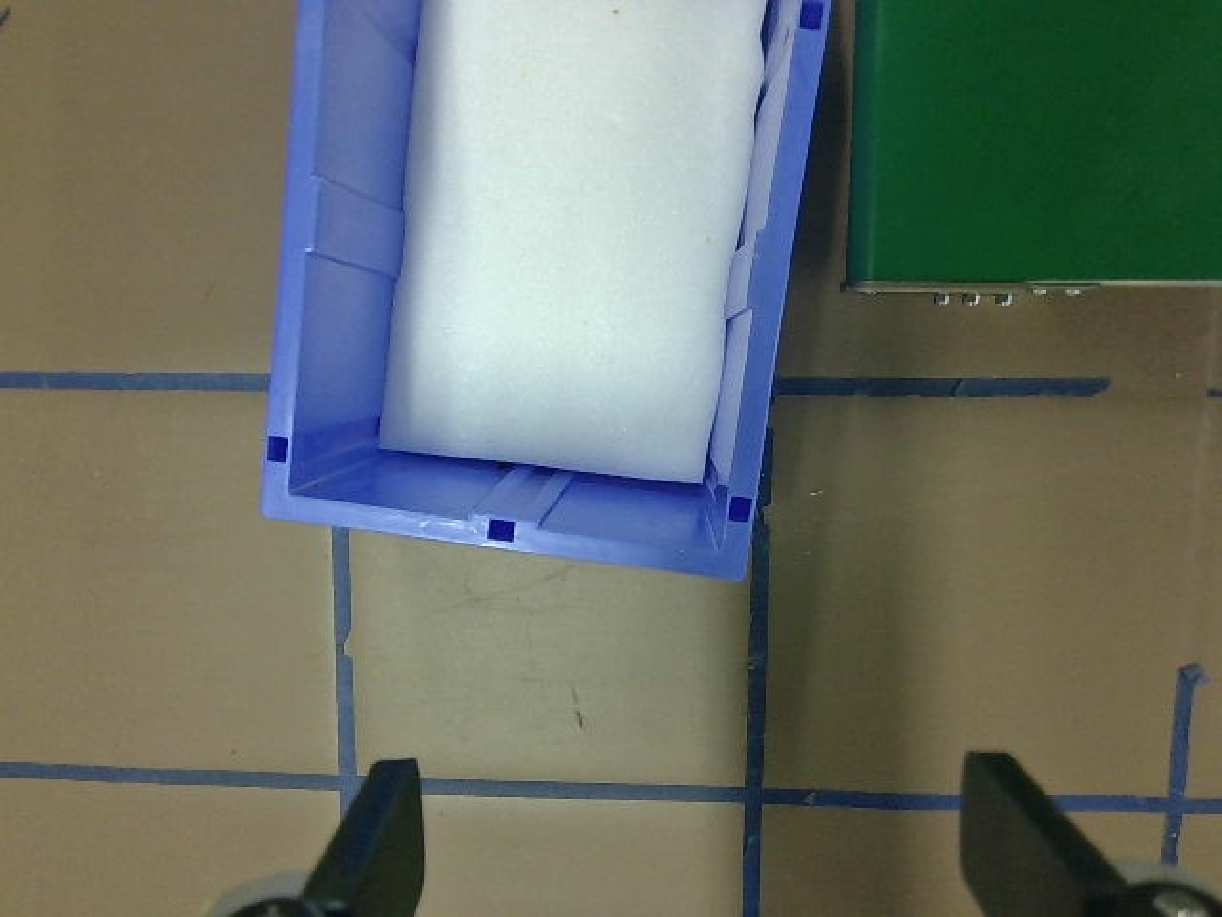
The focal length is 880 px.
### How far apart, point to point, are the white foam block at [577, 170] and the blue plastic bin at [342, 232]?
About 124 mm

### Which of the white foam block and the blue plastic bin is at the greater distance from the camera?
The white foam block

